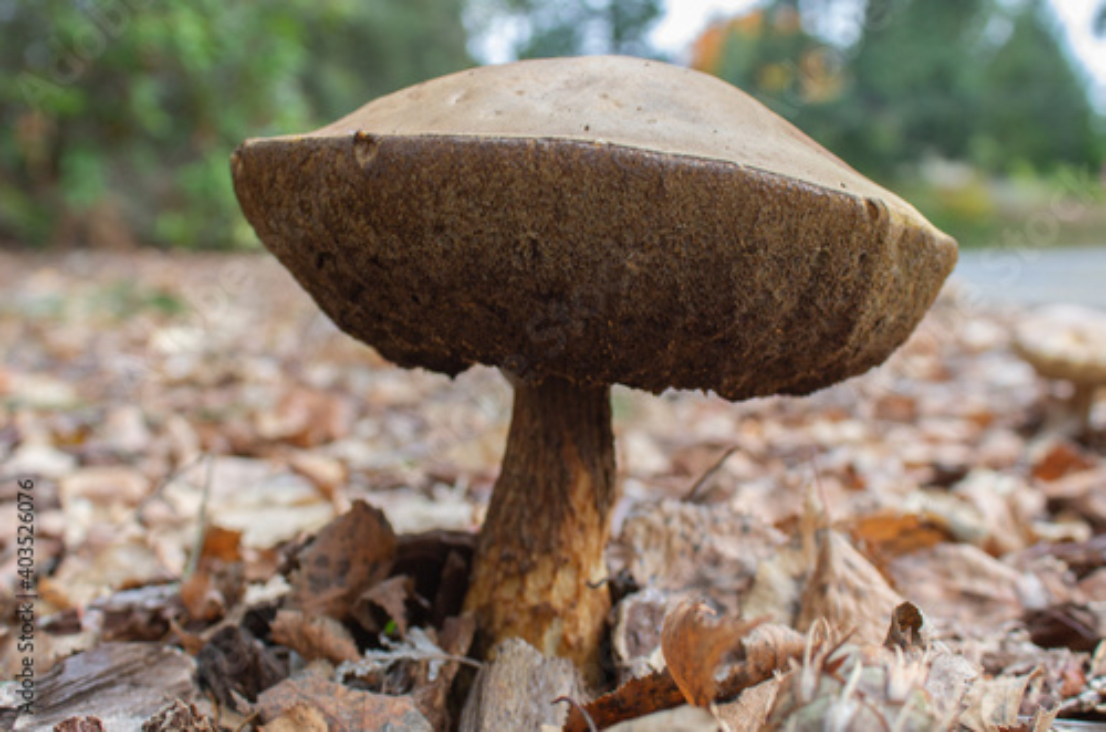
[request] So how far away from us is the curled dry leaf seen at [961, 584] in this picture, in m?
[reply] about 0.28 m
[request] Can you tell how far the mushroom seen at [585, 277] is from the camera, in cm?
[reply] about 19 cm
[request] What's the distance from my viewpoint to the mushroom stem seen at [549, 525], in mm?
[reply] about 241 mm
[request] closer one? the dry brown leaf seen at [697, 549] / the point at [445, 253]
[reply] the point at [445, 253]
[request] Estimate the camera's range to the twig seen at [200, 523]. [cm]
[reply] about 27 cm
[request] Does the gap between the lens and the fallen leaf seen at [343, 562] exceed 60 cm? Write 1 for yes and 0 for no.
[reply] 0
